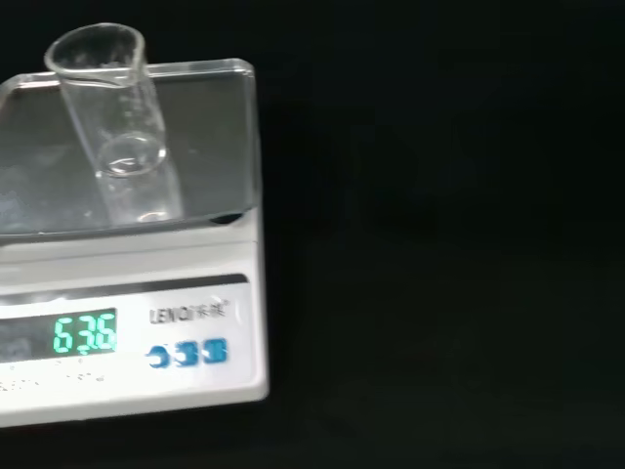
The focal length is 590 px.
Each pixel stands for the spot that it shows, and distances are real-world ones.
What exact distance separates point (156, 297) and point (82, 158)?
0.386 feet

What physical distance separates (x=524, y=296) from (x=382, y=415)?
0.130m

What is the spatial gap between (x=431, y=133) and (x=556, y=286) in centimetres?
17.1

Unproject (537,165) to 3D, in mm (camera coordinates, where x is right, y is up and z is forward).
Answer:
(178, 56, 480)

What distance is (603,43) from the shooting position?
58.7cm

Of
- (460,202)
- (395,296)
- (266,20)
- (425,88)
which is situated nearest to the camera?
(395,296)

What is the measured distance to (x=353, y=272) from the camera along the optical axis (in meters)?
0.416

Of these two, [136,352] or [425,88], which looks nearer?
[136,352]

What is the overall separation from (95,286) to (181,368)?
72 mm

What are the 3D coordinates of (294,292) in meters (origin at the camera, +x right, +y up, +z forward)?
(-0.014, -0.039, 0.406)

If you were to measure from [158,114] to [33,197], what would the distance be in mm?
96

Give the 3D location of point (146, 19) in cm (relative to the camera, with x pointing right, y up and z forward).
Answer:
(-17.6, 22.7, 63.0)

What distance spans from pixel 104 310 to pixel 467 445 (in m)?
0.220

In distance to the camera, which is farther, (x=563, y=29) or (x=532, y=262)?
(x=563, y=29)

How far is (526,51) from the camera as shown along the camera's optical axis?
581mm

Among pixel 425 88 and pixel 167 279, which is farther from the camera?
pixel 425 88

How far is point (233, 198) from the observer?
1.214ft

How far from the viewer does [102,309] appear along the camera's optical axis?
1.137 feet

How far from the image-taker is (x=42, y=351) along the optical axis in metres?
0.338

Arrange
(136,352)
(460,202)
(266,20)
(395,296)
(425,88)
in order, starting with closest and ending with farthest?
(136,352), (395,296), (460,202), (425,88), (266,20)

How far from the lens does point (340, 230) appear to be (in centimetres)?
44.0

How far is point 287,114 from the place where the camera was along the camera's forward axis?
1.730ft

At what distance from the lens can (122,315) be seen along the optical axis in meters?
0.346
